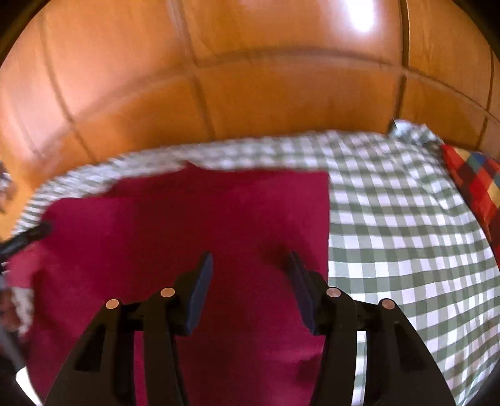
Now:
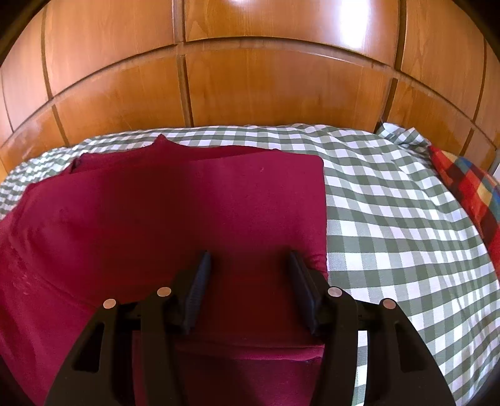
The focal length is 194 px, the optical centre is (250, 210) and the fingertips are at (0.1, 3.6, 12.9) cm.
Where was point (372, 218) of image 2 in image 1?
[375, 229]
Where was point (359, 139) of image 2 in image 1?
[370, 144]
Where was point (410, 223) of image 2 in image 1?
[414, 231]
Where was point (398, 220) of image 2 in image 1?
[401, 228]
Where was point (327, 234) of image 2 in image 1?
[329, 245]
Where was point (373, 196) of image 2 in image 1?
[379, 207]
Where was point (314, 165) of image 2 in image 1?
[321, 183]
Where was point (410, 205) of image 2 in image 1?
[416, 212]
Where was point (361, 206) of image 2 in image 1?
[366, 218]
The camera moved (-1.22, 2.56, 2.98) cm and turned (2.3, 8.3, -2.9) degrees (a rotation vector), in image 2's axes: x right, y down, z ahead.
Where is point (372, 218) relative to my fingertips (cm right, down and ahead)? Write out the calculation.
Same point in image 1: (375, 229)
Lens distortion: significant, but it mostly cancels in the depth
Corrected for the turn = (375, 229) rotated by (-2.3, -8.3, 2.9) degrees = (338, 240)
Parallax in x = 338 - 372 = -34 px
Pixels from centre = 338 - 250 = 88 px
Depth = (focal length * move right - pixels from centre * move ahead) / parallax = (194 * (-1.22) - 88 * 2.98) / (-34) = (-236.68 - 262.24) / (-34) = -498.92 / (-34) = 14.7 cm
Right of the camera ≈ 10.8 cm
Down from the camera ≈ 0.7 cm
Offset = (right, down, depth) - fingertips = (10.8, 0.7, 14.7) - (0.1, 3.6, 12.9) = (10.7, -2.9, 1.8) cm
Would the fingertips close on that exact spot? no
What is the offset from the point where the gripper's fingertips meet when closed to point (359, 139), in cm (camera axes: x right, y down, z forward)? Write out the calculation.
Same point in image 1: (370, 144)
Lens distortion: too large to triangulate
Depth by eye ≈ 24.3 cm
Right of the camera ≈ 16.3 cm
Down from the camera ≈ -10.6 cm
Offset = (right, down, depth) - fingertips = (16.3, -10.6, 24.3) - (0.1, 3.6, 12.9) = (16.2, -14.2, 11.4) cm
Would the fingertips close on that exact spot? no
